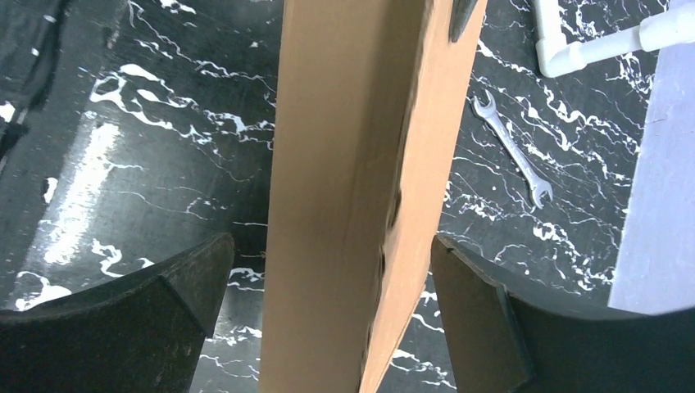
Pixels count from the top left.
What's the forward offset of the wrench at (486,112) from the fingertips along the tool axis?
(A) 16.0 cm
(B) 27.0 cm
B
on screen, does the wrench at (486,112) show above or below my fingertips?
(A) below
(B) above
B
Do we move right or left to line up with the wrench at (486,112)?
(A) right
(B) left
A
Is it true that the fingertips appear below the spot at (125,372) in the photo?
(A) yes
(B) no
B
